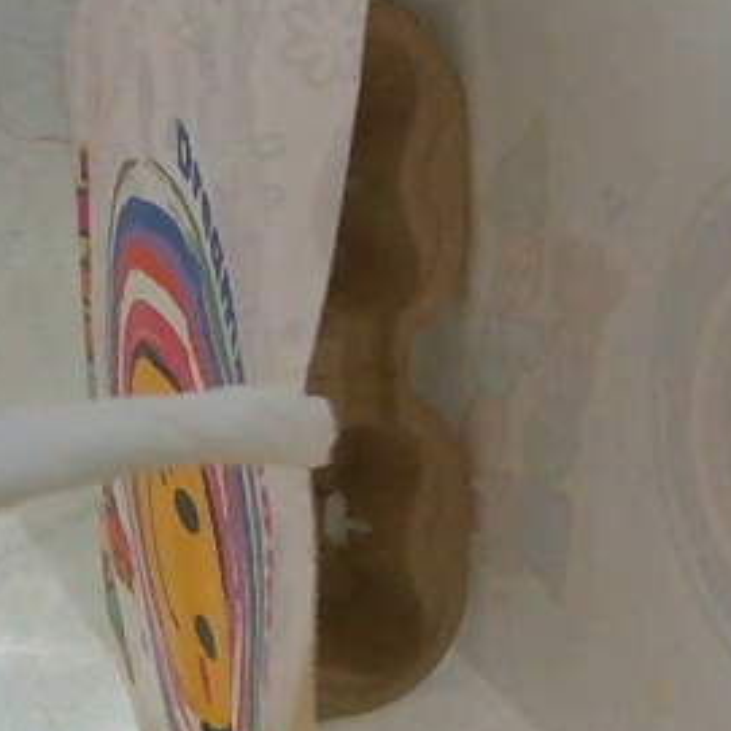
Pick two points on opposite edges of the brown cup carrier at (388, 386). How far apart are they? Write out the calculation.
Physical size ≈ 20.9 cm
Endpoints: (386, 1), (391, 699)
Size in the image = √((391 - 386)² + (699 - 1)²) = 698 px
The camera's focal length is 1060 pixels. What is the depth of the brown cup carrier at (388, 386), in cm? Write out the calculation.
Depth = focal length · physical size / size in the image = 1060 · 20.9 / 698 = 31.7 cm
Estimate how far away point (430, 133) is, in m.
0.30
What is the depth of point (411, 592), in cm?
33.8
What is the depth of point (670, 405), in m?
0.23
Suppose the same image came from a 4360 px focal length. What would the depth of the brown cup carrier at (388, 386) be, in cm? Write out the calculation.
Depth = focal length · physical size / size in the image = 4360 · 20.9 / 698 = 130.6 cm
